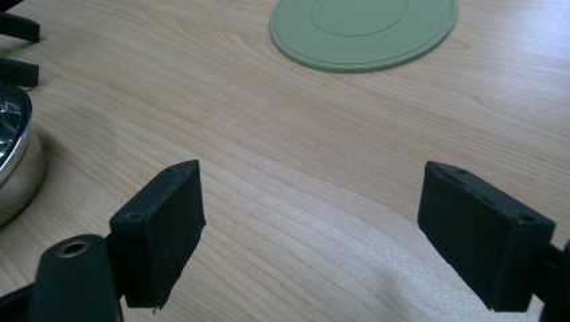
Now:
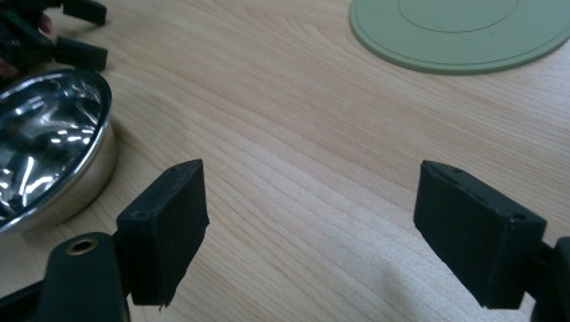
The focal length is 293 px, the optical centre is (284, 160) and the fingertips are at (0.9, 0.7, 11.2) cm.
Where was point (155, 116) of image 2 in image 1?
[86, 126]
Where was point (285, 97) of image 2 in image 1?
[208, 101]
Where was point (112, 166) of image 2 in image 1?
[41, 177]
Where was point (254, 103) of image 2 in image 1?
[180, 109]
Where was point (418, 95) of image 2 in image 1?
[323, 93]
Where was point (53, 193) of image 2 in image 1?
out of view
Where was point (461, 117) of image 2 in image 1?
[358, 109]
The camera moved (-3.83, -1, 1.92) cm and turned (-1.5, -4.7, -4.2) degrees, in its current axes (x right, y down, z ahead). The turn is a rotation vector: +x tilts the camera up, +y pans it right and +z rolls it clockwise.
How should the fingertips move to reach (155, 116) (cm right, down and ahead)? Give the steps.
Same point in image 1: (86, 126)
Lens distortion: small
Corrected for the turn = (86, 126) rotated by (1.5, 4.7, 4.2) degrees = (122, 107)
Shift in x = 122 - 155 = -33 px
Pixels from centre = 122 - 284 = -162 px
Depth = (focal length × move right - pixels from centre × move ahead) / shift = (293 × (-3.83) - (-162) × 1.92) / (-33) = (-1122.19 - (-311.04)) / (-33) = -811.15 / (-33) = 24.6 cm
Right of the camera ≈ -10.9 cm
Down from the camera ≈ -3.8 cm
Offset = (right, down, depth) - fingertips = (-10.9, -3.8, 24.6) - (0.9, 0.7, 11.2) = (-11.8, -4.5, 13.4) cm
If I closed now, would that point be between the fingertips? no
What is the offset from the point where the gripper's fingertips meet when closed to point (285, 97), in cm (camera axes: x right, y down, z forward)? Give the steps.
Same point in image 1: (208, 101)
Lens distortion: small
Corrected for the turn = (208, 101) rotated by (1.5, 4.7, 4.2) degrees = (238, 90)
Shift in x = 238 - 285 = -47 px
Pixels from centre = 238 - 284 = -46 px
Depth = (focal length × move right - pixels from centre × move ahead) / shift = (293 × (-3.83) - (-46) × 1.92) / (-47) = (-1122.19 - (-88.32)) / (-47) = -1033.87 / (-47) = 22.0 cm
Right of the camera = (x - centre x) × depth / focal length = (285 - 284) × 22.0 / 293 = 0.1 cm
Down from the camera = (y - centre y) × depth / focal length = (97 - 160) × 22.0 / 293 = -4.7 cm
Offset = (right, down, depth) - fingertips = (0.1, -4.7, 22.0) - (0.9, 0.7, 11.2) = (-0.8, -5.4, 10.8) cm
If I closed now, would that point be between the fingertips? no
